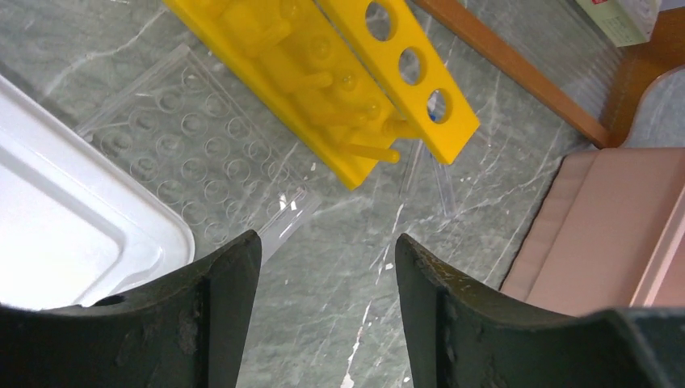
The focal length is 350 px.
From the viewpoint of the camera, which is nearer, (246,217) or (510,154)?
(246,217)

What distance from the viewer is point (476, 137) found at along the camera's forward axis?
36.9 centimetres

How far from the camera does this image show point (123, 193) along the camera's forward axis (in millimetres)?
211

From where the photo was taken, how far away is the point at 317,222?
295 mm

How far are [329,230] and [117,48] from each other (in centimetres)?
19.6

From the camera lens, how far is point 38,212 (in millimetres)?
193

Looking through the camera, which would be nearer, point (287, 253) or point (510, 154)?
point (287, 253)

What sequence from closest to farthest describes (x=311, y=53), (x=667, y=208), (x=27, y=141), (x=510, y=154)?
1. (x=27, y=141)
2. (x=311, y=53)
3. (x=667, y=208)
4. (x=510, y=154)

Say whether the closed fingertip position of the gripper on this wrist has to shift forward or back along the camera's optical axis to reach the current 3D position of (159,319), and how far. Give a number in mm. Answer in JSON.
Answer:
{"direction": "back", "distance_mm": 83}

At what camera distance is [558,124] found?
43.7 cm

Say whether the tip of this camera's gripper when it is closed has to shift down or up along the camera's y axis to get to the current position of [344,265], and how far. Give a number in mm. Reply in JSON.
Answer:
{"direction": "down", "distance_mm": 45}

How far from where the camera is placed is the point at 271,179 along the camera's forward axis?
0.268 metres

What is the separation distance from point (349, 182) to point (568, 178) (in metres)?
0.310

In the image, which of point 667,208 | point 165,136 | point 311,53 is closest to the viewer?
point 165,136

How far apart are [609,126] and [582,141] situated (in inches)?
1.55

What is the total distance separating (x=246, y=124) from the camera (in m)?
0.252

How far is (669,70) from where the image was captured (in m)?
0.430

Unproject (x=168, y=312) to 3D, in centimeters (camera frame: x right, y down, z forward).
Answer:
(-3.5, 2.3, 7.0)

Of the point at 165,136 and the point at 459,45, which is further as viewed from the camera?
the point at 459,45

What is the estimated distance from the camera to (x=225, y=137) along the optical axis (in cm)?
24.7

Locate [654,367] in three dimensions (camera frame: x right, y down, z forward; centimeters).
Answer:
(2.8, 1.5, 3.1)

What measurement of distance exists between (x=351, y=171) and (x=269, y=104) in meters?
0.083

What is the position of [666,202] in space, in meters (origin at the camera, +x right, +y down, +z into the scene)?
(0.310, 0.006, 0.329)

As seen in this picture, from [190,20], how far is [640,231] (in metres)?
0.427

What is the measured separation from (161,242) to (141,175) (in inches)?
1.79

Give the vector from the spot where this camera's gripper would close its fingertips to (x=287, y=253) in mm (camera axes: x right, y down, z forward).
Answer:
(-38, 29, 137)

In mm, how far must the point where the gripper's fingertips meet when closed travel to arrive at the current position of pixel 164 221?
132
